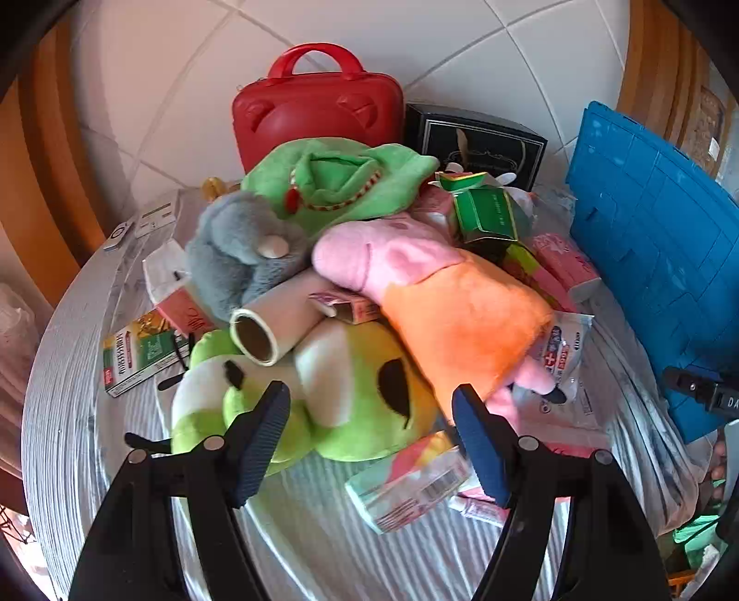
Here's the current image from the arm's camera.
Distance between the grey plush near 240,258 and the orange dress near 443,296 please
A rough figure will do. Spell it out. Six inches.
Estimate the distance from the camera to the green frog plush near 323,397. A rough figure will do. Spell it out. Seven inches.
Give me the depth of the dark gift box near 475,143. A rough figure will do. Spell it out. Seventeen inches.
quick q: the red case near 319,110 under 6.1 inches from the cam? Nope.
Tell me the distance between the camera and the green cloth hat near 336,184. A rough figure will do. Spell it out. Eleven inches.
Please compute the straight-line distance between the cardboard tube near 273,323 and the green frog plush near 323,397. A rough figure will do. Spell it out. Two inches.
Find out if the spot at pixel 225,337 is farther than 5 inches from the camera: Yep.
